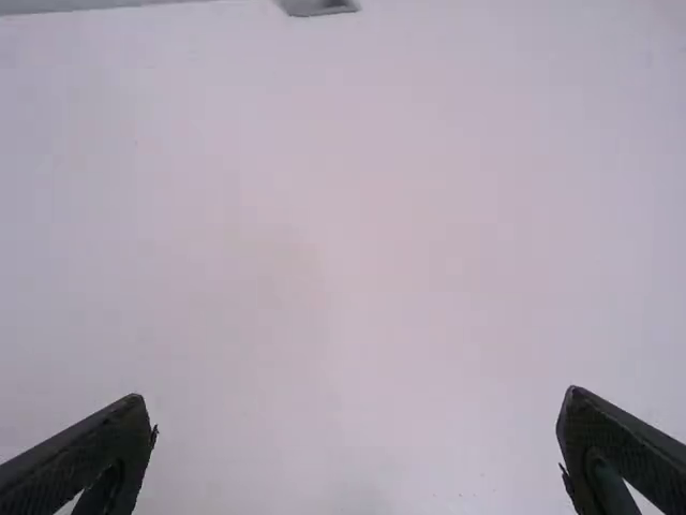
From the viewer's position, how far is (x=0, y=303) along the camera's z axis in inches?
6.21

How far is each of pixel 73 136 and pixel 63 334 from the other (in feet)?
0.348

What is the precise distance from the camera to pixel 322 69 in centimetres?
28.6

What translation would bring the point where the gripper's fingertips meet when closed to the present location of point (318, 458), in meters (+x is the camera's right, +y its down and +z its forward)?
(-0.013, 0.040, 0.062)

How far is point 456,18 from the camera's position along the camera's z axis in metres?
0.374

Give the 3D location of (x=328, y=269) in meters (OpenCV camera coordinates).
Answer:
(-0.011, 0.004, 0.202)

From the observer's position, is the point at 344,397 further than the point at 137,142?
No

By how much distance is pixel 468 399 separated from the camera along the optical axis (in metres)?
0.184

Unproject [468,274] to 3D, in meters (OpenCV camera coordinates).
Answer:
(0.062, 0.007, 0.222)

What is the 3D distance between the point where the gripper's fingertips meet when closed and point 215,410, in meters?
0.084

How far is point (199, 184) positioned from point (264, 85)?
91 millimetres

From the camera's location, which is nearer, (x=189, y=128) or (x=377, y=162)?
(x=189, y=128)

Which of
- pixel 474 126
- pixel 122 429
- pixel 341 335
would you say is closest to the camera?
pixel 122 429

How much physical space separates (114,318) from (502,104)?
0.967ft

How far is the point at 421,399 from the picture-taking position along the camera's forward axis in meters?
0.179

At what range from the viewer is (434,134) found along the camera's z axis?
27.7 centimetres

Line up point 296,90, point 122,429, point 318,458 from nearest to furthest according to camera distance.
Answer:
point 122,429 → point 318,458 → point 296,90

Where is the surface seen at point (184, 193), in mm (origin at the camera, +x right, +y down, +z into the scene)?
(-82, -33, 204)

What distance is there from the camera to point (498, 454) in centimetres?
17.5

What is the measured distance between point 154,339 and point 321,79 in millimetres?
199

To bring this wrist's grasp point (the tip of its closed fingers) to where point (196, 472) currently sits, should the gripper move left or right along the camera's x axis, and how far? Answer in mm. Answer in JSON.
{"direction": "left", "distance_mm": 55}

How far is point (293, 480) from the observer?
15.1 cm

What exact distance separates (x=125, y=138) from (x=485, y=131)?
0.740ft

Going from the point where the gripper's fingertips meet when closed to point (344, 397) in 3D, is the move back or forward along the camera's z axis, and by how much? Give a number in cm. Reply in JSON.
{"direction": "forward", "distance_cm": 7.6}

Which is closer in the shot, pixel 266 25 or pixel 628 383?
pixel 628 383

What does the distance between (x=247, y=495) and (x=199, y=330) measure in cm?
6.4

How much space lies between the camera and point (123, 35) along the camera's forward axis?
25.5 cm
